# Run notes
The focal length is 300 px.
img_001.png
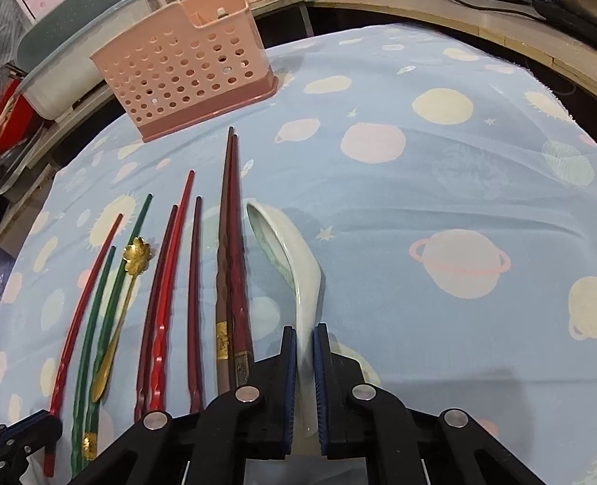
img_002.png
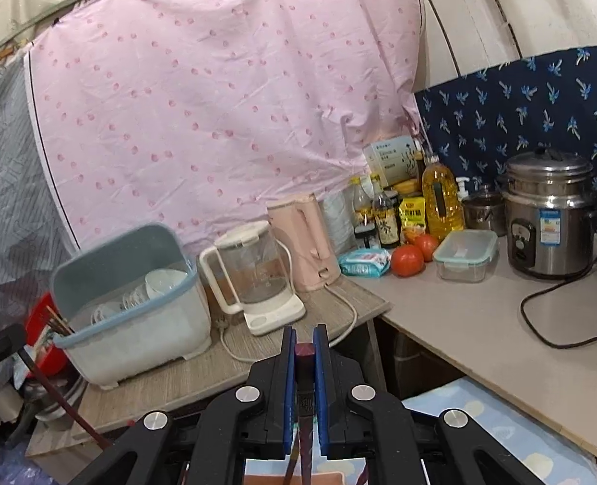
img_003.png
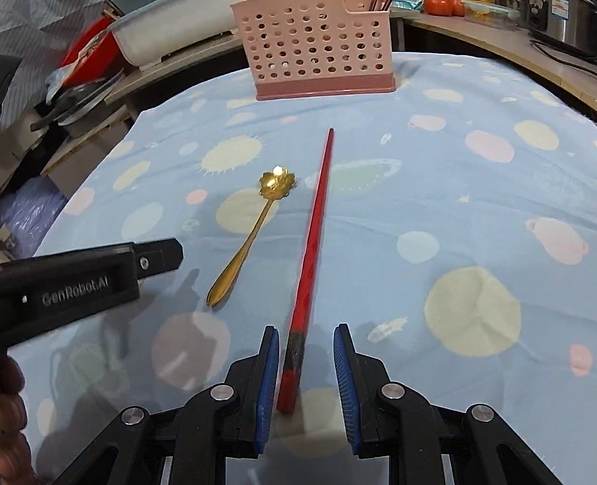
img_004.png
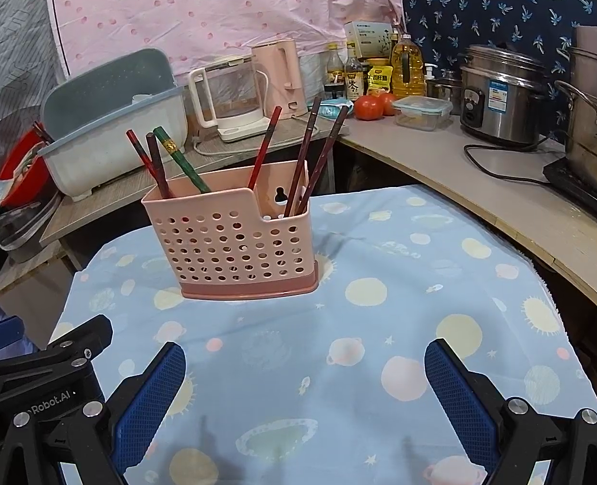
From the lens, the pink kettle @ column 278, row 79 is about 0.761 m away.
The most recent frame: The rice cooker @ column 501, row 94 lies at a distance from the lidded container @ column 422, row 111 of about 0.223 m.
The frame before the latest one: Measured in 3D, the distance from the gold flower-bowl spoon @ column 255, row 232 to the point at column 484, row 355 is 0.156 m.
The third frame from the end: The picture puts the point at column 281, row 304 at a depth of 0.697 m.
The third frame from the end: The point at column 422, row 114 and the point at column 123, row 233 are 1.107 m apart.
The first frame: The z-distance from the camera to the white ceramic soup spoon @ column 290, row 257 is 0.143 m.
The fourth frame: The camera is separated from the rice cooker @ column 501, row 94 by 0.532 m.
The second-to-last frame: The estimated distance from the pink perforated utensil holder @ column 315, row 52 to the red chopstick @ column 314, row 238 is 0.258 m.
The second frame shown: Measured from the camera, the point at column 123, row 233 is 0.639 m away.
